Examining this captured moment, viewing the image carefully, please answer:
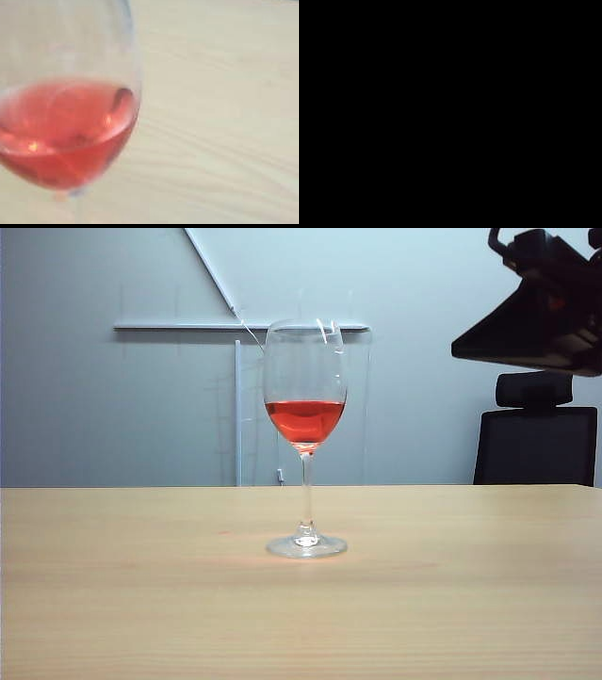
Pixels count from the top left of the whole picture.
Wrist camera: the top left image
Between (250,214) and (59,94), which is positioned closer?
(59,94)

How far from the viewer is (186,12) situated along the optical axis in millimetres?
708

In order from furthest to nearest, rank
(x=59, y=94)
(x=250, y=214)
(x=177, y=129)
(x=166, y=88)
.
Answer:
1. (x=166, y=88)
2. (x=177, y=129)
3. (x=250, y=214)
4. (x=59, y=94)

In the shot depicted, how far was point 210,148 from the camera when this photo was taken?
1.415 ft

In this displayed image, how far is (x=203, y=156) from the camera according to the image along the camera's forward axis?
42.2cm

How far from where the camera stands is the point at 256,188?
38.4 cm

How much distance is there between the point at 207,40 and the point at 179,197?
0.941ft

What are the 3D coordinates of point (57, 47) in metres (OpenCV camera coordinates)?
(-0.034, -0.024, 0.195)

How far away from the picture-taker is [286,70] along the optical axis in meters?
0.54

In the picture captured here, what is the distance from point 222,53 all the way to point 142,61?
0.09 m

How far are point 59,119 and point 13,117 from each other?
18mm

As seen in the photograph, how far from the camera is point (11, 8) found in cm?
19.0

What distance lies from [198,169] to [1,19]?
0.25 meters

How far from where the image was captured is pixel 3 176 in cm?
42.2

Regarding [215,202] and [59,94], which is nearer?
[59,94]

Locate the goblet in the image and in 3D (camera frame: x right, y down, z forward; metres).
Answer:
(55,129), at (-0.036, 0.006, 0.201)

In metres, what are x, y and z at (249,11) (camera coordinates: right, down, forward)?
(0.129, -0.130, 0.693)

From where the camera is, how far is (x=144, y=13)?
28.42 inches
